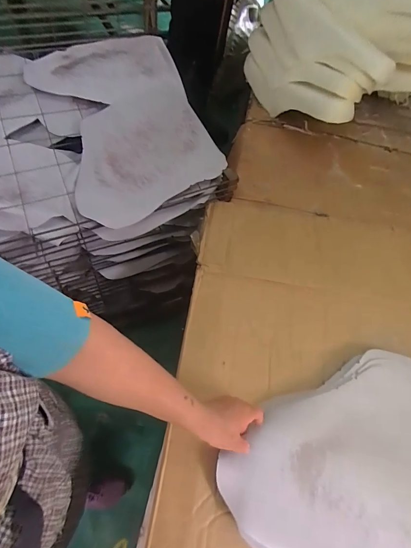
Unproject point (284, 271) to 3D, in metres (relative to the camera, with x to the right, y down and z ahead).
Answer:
(0.181, -0.007, 0.756)

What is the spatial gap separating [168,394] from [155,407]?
27 millimetres

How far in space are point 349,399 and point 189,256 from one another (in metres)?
0.62

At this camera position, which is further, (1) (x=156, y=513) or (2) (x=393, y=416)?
(2) (x=393, y=416)

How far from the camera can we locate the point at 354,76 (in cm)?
95.0

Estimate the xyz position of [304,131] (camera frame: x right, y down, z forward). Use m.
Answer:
(0.326, -0.470, 1.097)

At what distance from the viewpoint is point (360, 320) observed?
702mm

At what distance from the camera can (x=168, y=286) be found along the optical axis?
3.844 feet

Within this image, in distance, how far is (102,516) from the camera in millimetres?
1093

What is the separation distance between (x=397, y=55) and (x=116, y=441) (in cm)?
152.1

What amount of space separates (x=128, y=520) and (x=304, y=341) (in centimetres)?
88.9

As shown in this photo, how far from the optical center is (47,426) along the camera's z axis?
45.2 cm

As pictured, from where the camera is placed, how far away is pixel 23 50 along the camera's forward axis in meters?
1.02

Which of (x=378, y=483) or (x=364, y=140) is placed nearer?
(x=378, y=483)

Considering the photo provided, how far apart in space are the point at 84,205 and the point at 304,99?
28.14 inches

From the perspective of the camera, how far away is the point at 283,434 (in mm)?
540

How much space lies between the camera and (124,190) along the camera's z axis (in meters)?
0.82

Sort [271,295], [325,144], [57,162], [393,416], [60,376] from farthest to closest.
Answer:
[325,144] → [57,162] → [271,295] → [393,416] → [60,376]

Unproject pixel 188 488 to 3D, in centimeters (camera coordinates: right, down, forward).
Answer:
(-2.6, 33.8, 52.0)

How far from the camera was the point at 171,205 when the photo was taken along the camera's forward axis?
2.733ft

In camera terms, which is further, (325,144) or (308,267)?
(325,144)

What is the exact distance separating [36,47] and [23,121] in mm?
286

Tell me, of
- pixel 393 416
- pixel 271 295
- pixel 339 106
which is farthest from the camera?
pixel 339 106
